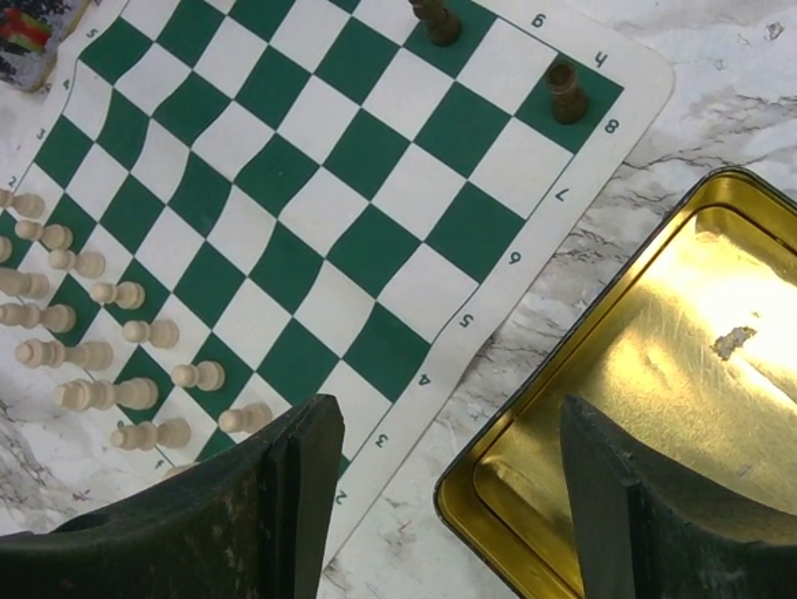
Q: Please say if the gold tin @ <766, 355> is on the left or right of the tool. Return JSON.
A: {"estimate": "right"}
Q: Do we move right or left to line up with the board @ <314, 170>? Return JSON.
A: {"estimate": "left"}
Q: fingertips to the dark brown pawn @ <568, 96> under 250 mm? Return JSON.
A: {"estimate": true}
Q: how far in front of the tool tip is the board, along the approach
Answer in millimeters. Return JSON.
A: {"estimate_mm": 188}
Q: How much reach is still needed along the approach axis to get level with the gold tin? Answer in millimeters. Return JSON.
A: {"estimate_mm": 67}
